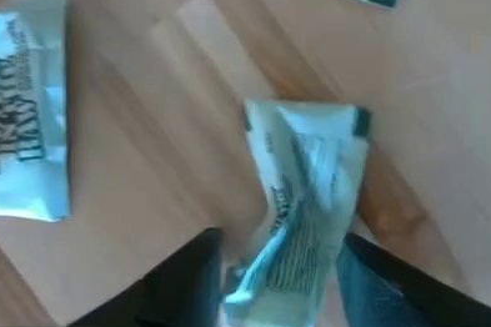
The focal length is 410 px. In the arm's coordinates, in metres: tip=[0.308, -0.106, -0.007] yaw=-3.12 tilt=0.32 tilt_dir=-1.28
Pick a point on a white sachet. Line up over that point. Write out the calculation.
White sachet: at (0, 65)
Spot straight below the gripper: (286, 253)
Offset right in the image: about -0.073 m
Offset up in the image: about 0.050 m
Image right, in the arm's axes = (cos(yaw), sin(yaw)) = (cos(-3.12), sin(-3.12)) = (-1.000, -0.022)
Image up, in the arm's axes = (-sin(yaw), cos(yaw)) = (0.022, -1.000)
Move = offset right * image right + offset up * image up = -0.073 * (-1.000, -0.022) + 0.050 * (0.022, -1.000) = (0.074, -0.048) m
Target = tip + move = (0.308, -0.106) + (0.074, -0.048) = (0.382, -0.154) m
Distance to move = sqrt(0.074^2 + (-0.048)^2) = 0.088 m
Lined up before the move (within 0.02 m)? 0.088 >= 0.02, so no
